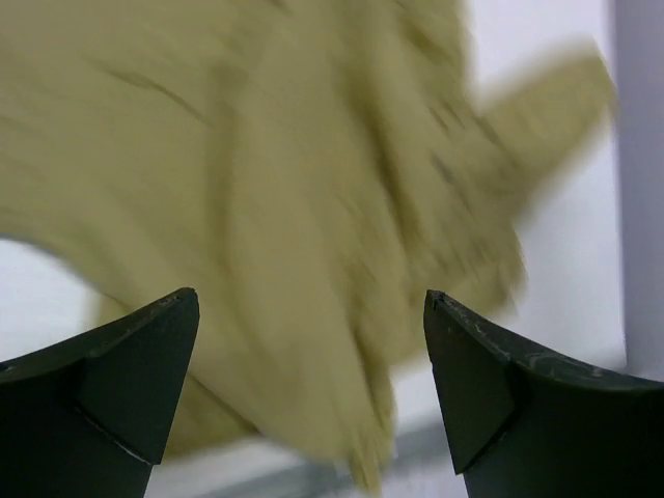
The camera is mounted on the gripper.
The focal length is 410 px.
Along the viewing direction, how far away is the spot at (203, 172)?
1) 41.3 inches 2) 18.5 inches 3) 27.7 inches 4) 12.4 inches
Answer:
4
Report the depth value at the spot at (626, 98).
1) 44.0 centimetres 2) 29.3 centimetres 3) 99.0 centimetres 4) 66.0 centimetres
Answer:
4
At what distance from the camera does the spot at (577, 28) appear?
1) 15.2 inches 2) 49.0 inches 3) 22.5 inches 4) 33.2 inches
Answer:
3
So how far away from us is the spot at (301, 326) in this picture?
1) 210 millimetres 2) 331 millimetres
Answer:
2
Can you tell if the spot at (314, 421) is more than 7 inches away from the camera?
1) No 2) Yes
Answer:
2
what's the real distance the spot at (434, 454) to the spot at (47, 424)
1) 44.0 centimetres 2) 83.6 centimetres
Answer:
1
